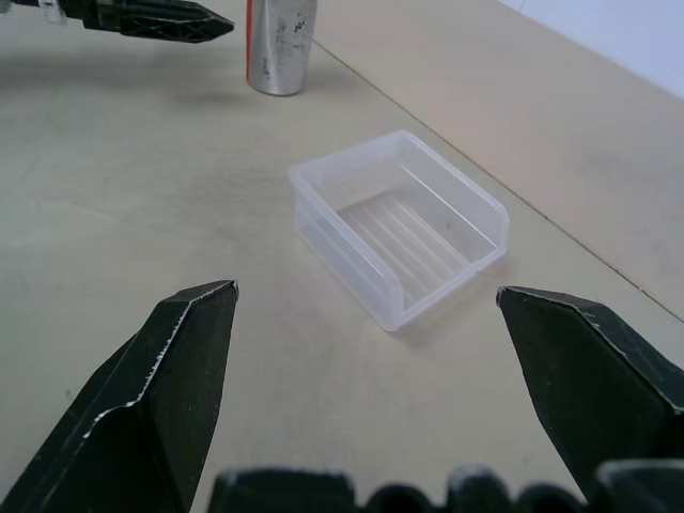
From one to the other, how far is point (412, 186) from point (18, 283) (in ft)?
0.815

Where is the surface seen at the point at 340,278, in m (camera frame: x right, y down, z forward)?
(0.004, 0.015, 0.255)

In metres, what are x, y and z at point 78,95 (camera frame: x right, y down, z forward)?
(-0.198, -0.122, 0.323)

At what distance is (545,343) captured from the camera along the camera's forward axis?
0.084m

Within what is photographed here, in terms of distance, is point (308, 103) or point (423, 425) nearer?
point (423, 425)

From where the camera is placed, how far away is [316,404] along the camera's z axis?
0.202 m

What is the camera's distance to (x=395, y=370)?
0.732 ft

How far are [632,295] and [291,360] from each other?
9.94 inches

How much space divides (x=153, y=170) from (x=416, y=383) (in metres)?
0.218

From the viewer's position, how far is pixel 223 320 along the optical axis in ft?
0.316

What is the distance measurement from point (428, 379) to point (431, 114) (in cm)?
28.5

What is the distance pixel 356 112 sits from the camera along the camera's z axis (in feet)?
1.282

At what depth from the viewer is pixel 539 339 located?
86mm

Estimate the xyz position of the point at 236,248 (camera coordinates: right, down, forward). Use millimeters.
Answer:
(-59, -3, 256)

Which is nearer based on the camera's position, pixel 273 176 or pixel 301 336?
pixel 301 336

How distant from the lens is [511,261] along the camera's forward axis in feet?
0.976

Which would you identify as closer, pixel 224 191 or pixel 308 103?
pixel 224 191

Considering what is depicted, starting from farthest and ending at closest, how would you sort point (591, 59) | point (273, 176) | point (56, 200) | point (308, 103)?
point (591, 59)
point (308, 103)
point (273, 176)
point (56, 200)

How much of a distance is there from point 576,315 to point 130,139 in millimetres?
310

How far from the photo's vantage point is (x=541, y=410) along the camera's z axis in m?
0.085

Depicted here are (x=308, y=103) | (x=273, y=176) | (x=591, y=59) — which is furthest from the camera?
(x=591, y=59)

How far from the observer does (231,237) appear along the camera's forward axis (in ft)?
0.854

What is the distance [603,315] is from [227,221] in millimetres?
229
